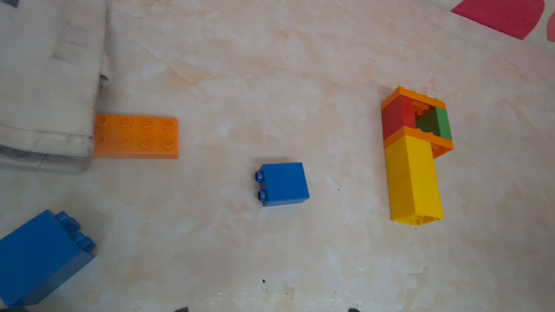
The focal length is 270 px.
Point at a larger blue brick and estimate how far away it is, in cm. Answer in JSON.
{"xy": [45, 251], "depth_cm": 15.1}
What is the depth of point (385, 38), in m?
0.371
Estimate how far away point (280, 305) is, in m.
0.207
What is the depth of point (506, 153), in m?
0.363
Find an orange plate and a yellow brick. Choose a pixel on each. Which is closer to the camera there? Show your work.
Orange plate: at (126, 136), depth ≈ 20.5 cm
Yellow brick: at (410, 169), depth ≈ 25.6 cm
Depths: 20.5 < 25.6
Answer: orange plate
